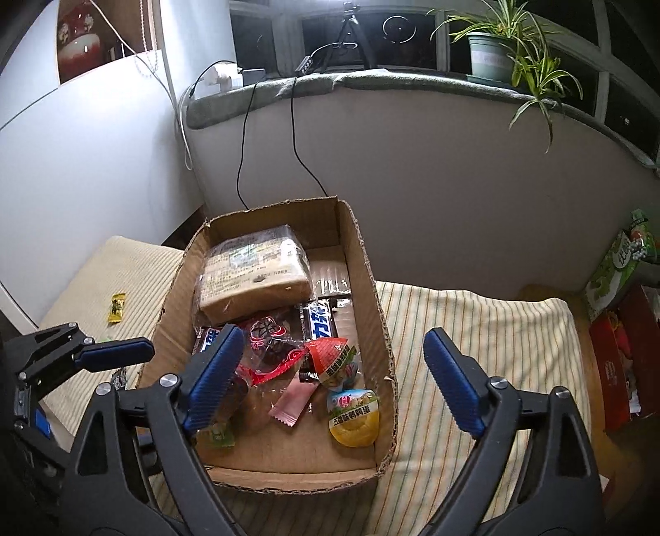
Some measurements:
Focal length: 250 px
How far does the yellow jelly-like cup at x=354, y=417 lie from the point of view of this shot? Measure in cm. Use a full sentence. The estimated depth of the yellow jelly-like cup at x=354, y=417 from the camera is 14.2 cm.
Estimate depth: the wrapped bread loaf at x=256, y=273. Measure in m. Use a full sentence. From where the picture was taken, the wrapped bread loaf at x=256, y=273 is about 0.223 m away.
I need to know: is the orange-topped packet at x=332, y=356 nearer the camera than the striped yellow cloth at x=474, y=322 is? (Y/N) Y
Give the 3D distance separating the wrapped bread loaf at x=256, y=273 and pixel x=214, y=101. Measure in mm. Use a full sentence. In the real scene, the wrapped bread loaf at x=256, y=273 and pixel x=214, y=101 are separated by 511 mm, point to point.
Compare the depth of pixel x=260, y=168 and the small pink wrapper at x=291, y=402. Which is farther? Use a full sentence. Comparing pixel x=260, y=168 with the small pink wrapper at x=291, y=402, the object at greater depth is pixel x=260, y=168.
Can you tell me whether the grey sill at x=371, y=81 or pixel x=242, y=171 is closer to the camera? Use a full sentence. Depth-wise, of the grey sill at x=371, y=81 and pixel x=242, y=171, the nearer is the grey sill at x=371, y=81.
